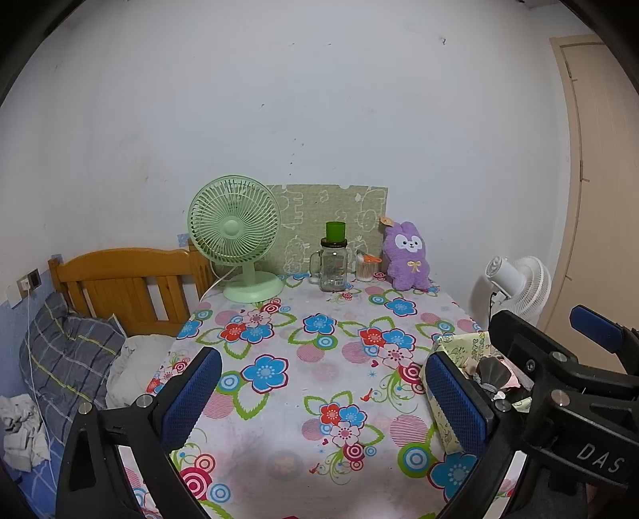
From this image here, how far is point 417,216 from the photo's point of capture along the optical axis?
758mm

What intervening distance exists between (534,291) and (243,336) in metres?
0.909

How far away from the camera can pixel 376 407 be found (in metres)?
0.329

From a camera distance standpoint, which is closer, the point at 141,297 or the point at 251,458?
the point at 251,458

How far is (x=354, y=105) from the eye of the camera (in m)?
0.600

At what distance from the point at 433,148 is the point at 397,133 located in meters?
0.134

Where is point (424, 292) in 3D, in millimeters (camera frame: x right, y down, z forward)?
(299, 38, 676)

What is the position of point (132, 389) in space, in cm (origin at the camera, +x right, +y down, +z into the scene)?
(-42.7, 24.7, 38.9)

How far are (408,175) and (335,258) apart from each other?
37.1 cm

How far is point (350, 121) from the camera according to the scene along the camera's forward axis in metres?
0.622

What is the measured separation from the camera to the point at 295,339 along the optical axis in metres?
0.488

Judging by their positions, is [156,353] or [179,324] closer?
[156,353]

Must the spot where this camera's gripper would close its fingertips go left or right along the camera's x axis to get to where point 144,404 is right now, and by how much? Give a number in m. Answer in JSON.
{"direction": "left", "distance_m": 0.064}

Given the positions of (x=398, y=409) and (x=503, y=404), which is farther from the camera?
(x=398, y=409)

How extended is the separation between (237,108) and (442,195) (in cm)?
71.5

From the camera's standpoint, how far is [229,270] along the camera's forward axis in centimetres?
76.5

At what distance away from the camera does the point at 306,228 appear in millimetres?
746

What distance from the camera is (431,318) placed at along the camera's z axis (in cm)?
55.1

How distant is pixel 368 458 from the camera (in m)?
0.251

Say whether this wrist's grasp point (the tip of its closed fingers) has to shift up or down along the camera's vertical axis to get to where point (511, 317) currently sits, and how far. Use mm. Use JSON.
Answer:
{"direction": "up", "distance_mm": 17}

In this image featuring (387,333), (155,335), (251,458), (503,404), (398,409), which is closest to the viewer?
(503,404)

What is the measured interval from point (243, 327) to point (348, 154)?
0.560 meters

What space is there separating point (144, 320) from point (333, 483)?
915mm

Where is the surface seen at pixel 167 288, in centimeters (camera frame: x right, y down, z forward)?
(-54.2, 3.3, 74.0)

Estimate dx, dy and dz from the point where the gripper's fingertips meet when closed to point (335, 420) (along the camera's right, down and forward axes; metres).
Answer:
(0.019, 0.168, 0.181)

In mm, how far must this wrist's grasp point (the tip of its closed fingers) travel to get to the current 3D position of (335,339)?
369

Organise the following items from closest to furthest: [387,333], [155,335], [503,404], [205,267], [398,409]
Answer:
[503,404] → [398,409] → [387,333] → [155,335] → [205,267]
